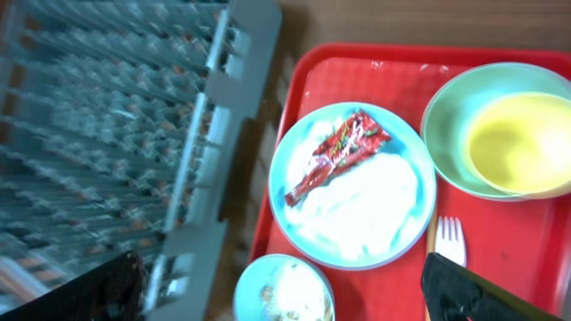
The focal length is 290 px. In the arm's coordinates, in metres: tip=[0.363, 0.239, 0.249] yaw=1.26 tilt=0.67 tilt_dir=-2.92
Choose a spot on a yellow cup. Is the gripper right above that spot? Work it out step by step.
Yellow cup: pixel (526, 112)
Where the gripper would land: (366, 218)
Offset right in the picture ≈ 0.127 m
Offset up in the picture ≈ 0.086 m
Picture right, in the arm's axes = (cos(yaw), sin(yaw)) = (cos(1.26), sin(1.26)) = (0.306, 0.952)
Picture up, in the arm's axes = (-sin(yaw), cos(yaw)) = (-0.952, 0.306)
Move = offset right × picture right + offset up × picture up = 0.127 × (0.306, 0.952) + 0.086 × (-0.952, 0.306) = (-0.043, 0.147) m
New position = tip + move = (0.363, 0.239) + (-0.043, 0.147) = (0.320, 0.386) m
Distance to move = √((-0.043)² + 0.147²) = 0.153 m
Lined up (within 0.02 m)? 0.153 ≥ 0.02, so no
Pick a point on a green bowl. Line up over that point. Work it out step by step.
Green bowl: pixel (494, 80)
Where the gripper would land: (366, 218)
Offset right in the picture ≈ 0.122 m
Offset up in the picture ≈ 0.131 m
Picture right, in the arm's axes = (cos(yaw), sin(yaw)) = (cos(1.26), sin(1.26)) = (0.306, 0.952)
Picture up, in the arm's axes = (-sin(yaw), cos(yaw)) = (-0.952, 0.306)
Move = offset right × picture right + offset up × picture up = 0.122 × (0.306, 0.952) + 0.131 × (-0.952, 0.306) = (-0.087, 0.156) m
New position = tip + move = (0.363, 0.239) + (-0.087, 0.156) = (0.276, 0.395) m
Distance to move = √((-0.087)² + 0.156²) = 0.179 m
Lined up already (within 0.02 m)? 0.179 ≥ 0.02, so no
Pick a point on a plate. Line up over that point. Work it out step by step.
Plate: pixel (405, 145)
Where the gripper would land: (366, 218)
Offset right in the picture ≈ 0.044 m
Offset up in the picture ≈ 0.077 m
Picture right, in the arm's axes = (cos(yaw), sin(yaw)) = (cos(1.26), sin(1.26)) = (0.306, 0.952)
Picture up, in the arm's axes = (-sin(yaw), cos(yaw)) = (-0.952, 0.306)
Move = offset right × picture right + offset up × picture up = 0.044 × (0.306, 0.952) + 0.077 × (-0.952, 0.306) = (-0.060, 0.065) m
New position = tip + move = (0.363, 0.239) + (-0.060, 0.065) = (0.303, 0.304) m
Distance to move = √((-0.060)² + 0.065²) = 0.088 m
Lined up already (within 0.02 m)? 0.088 ≥ 0.02, so no
